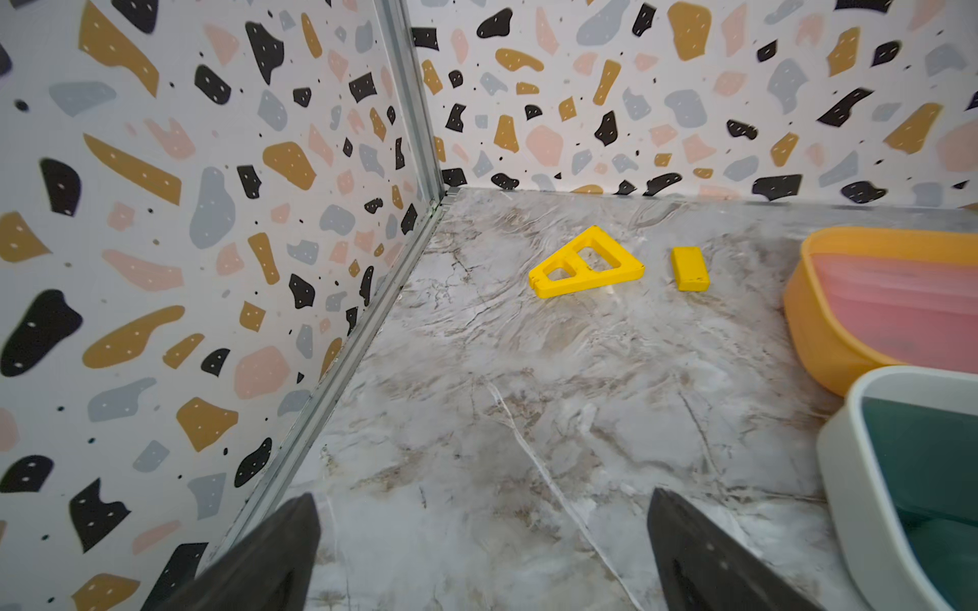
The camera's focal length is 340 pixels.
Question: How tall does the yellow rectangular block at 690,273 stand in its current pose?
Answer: 1.6 cm

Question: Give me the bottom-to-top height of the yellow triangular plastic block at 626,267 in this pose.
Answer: 1.6 cm

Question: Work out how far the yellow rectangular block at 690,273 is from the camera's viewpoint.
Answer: 38.7 cm

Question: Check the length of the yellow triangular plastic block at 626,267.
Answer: 11.8 cm

